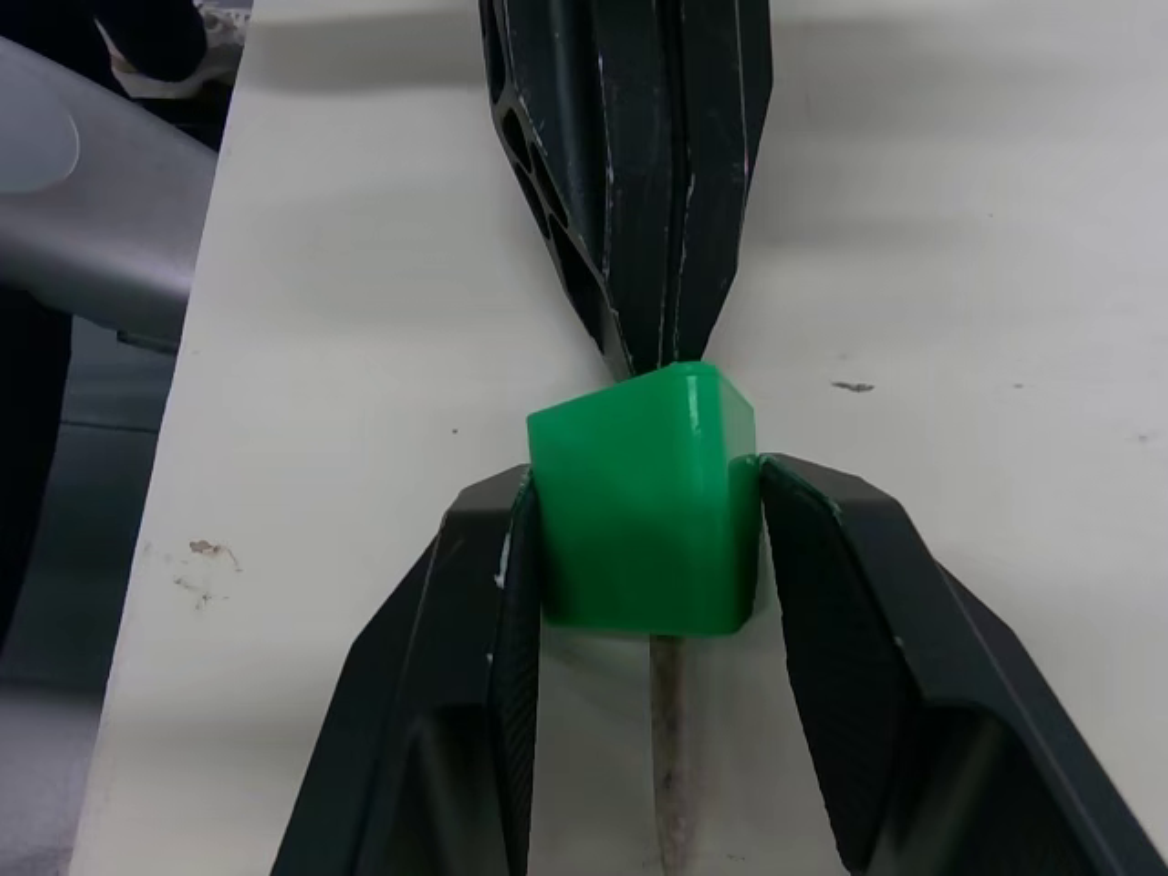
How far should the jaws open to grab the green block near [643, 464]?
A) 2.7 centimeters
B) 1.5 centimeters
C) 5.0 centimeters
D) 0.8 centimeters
A
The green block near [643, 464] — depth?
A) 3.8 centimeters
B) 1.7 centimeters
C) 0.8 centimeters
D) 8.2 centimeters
D
